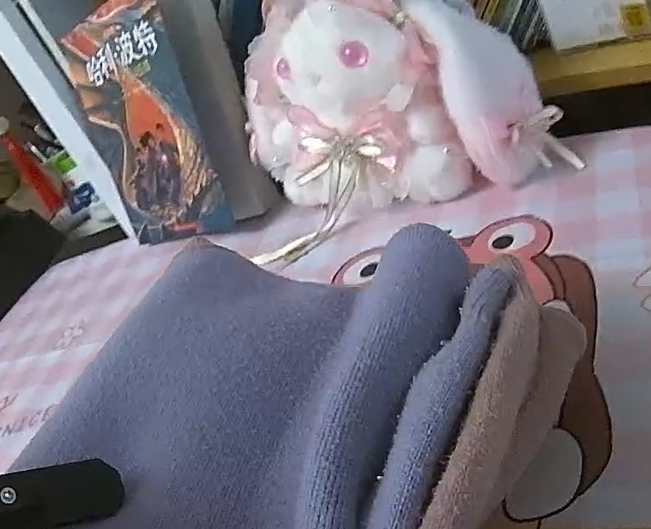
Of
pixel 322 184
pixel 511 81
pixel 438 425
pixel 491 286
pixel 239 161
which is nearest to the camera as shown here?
pixel 438 425

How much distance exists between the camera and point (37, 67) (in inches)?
22.75

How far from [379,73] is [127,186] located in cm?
31.3

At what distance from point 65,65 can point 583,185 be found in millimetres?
503

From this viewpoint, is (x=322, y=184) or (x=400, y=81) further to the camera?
(x=322, y=184)

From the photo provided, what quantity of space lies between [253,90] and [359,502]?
1.387 ft

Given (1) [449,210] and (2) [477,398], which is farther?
(1) [449,210]

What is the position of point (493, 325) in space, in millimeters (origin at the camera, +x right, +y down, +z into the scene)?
(38, 13, 142)

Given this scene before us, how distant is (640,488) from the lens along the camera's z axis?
0.204 metres

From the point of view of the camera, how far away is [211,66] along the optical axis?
51.6 cm

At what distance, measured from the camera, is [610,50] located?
438mm

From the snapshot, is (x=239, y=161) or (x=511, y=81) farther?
(x=239, y=161)

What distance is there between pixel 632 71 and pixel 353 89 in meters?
0.198

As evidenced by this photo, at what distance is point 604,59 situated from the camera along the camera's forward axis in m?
0.432

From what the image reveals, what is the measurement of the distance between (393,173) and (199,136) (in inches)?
6.65

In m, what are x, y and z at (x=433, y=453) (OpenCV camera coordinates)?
(0.021, 0.037, 0.122)

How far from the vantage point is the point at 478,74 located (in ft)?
1.248

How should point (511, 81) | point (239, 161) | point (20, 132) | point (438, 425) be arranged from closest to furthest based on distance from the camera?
point (438, 425), point (511, 81), point (239, 161), point (20, 132)

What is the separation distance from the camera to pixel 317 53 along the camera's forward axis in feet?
1.349

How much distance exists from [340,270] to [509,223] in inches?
4.47

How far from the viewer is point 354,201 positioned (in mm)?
456

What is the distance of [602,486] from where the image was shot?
21.2 cm

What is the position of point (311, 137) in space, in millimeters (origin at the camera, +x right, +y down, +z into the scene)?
(-10, -92, 459)
